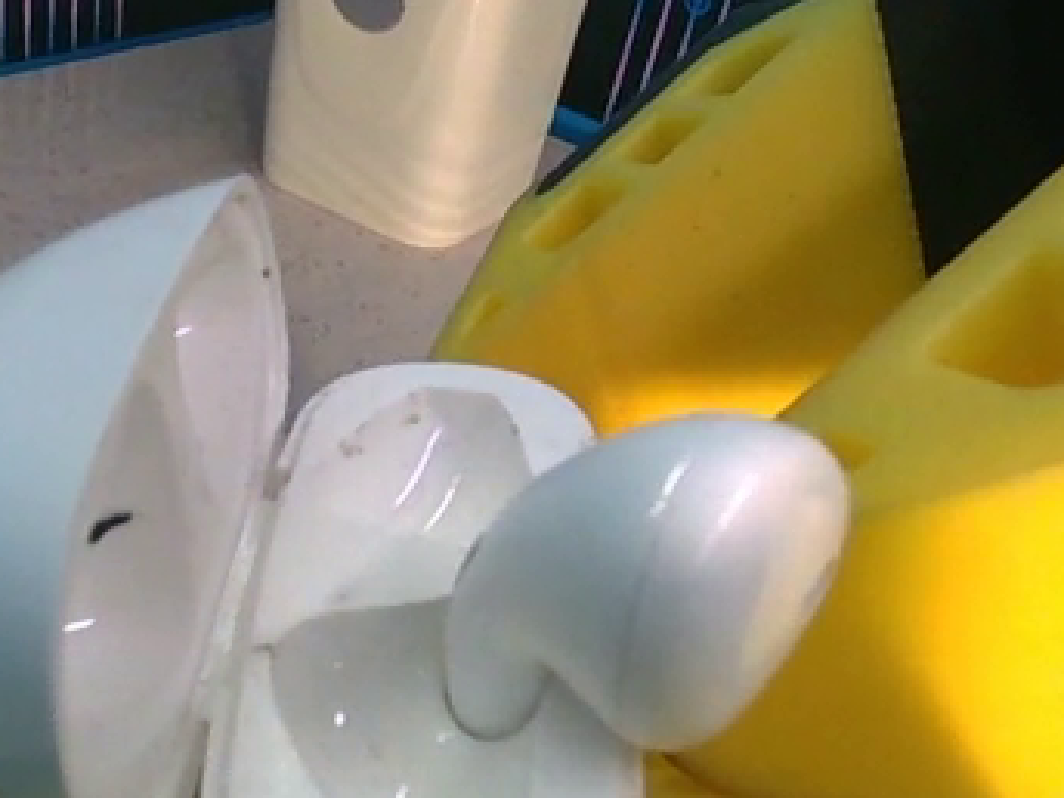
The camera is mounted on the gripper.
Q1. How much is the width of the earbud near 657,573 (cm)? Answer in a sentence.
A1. A gripper closing on the earbud near 657,573 needs an opening of about 1.7 centimeters.

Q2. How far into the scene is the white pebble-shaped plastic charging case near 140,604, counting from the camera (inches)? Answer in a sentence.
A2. The white pebble-shaped plastic charging case near 140,604 is at a depth of 2.3 inches.

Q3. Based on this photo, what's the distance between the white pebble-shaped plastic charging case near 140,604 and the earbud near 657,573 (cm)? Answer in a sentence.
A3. Between the white pebble-shaped plastic charging case near 140,604 and the earbud near 657,573, the distance is 2.5 centimeters.

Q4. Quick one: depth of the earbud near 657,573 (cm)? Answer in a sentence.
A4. Seen from the camera, the earbud near 657,573 lies at a depth of 5.0 centimeters.

